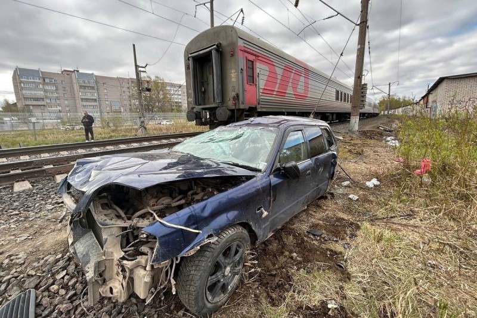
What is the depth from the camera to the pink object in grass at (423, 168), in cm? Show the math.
Edges: (428, 158), (416, 175)
True size across the line of sight ≈ 34.8 cm
Size in pixels = √((428 - 416)² + (175 - 158)²) = 21 px
Focal length ≈ 220 px
Distance = focal length × true size / size in pixels = 220 × 34.8 / 21 = 364.6 cm
